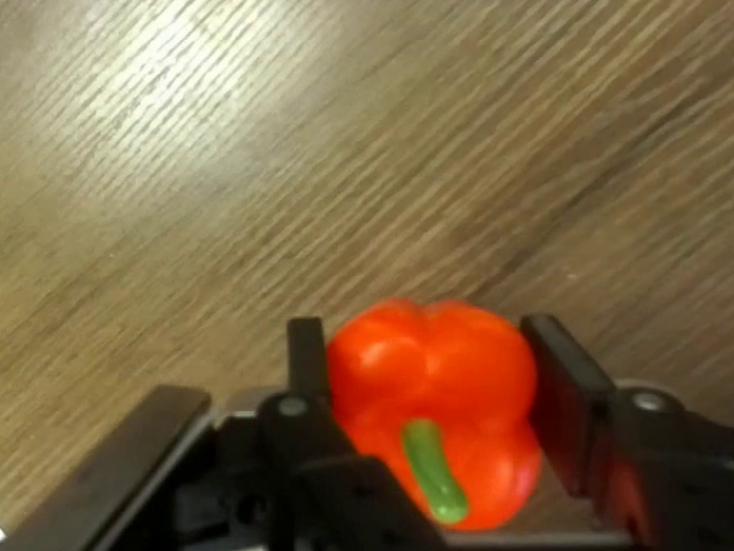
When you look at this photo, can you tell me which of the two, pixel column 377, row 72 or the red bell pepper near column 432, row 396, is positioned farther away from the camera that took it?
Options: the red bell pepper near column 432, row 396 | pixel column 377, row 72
pixel column 377, row 72
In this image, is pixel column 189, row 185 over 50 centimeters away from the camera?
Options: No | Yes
No
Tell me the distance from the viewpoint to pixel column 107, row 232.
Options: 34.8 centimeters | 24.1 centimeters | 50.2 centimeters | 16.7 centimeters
24.1 centimeters
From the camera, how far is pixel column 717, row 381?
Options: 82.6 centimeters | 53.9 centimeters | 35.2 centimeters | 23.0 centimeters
23.0 centimeters
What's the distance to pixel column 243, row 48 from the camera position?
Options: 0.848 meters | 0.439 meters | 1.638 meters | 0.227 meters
0.227 meters
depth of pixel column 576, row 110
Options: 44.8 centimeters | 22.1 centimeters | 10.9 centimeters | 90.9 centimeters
22.1 centimeters
